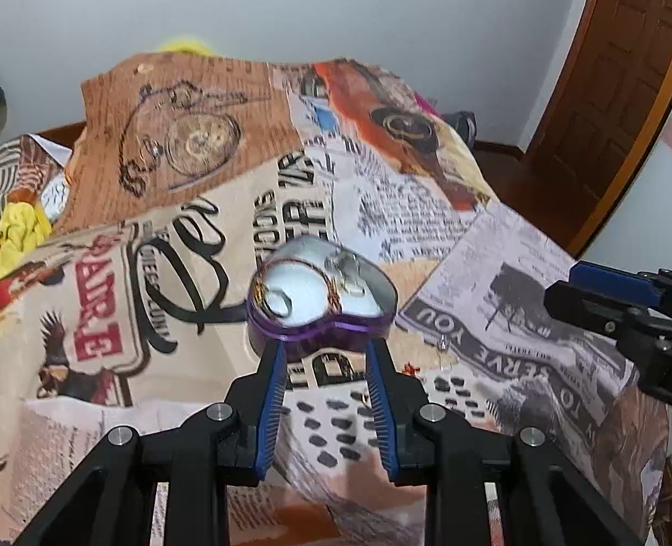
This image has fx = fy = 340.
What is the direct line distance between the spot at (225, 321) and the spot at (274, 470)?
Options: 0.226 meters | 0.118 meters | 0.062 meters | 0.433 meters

0.118 meters

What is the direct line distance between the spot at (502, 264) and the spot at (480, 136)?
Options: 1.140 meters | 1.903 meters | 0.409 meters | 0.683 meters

1.903 meters

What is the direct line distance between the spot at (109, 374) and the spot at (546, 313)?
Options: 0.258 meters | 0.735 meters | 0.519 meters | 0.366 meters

0.366 meters

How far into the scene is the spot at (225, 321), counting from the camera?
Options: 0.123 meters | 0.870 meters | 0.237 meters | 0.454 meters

0.237 meters

